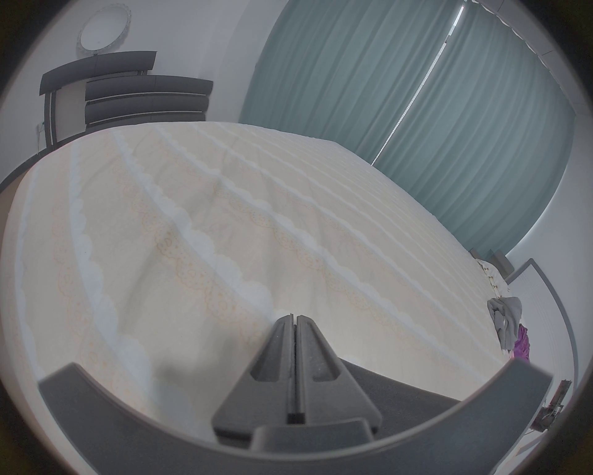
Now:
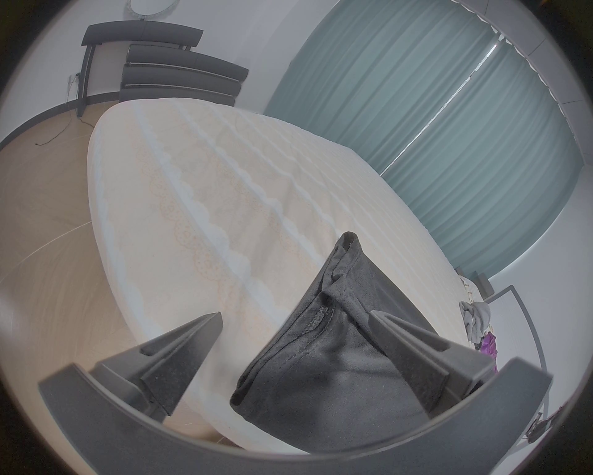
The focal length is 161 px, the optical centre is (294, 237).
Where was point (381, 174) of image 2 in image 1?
[372, 163]
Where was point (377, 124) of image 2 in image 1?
[359, 109]
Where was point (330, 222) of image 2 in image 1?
[258, 304]
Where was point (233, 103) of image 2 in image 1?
[203, 119]
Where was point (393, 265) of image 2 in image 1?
[411, 322]
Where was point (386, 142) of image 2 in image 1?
[372, 127]
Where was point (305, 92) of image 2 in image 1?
[276, 92]
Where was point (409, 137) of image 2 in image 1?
[396, 117]
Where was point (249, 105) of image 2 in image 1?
[219, 117]
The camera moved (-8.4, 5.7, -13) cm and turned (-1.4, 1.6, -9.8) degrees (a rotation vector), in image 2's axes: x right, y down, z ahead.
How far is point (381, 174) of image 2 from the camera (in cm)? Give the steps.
Match in image 1: (372, 163)
Lens distortion: too large to triangulate
Estimated depth ≈ 138.5 cm
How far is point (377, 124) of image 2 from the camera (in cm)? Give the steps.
Match in image 1: (359, 109)
Lens distortion: too large to triangulate
Estimated depth ≈ 121.4 cm
